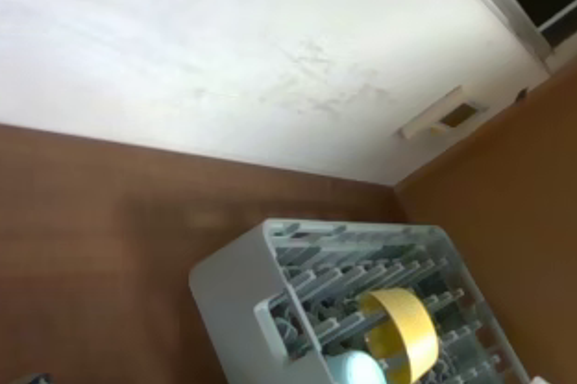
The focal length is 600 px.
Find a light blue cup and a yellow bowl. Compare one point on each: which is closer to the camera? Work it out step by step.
Light blue cup: at (354, 370), depth ≈ 54.4 cm
Yellow bowl: at (404, 338), depth ≈ 65.1 cm
Depths: 54.4 < 65.1
Closer: light blue cup
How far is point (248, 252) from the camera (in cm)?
56.6
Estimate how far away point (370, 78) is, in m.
0.761
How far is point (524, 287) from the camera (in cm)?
104.5
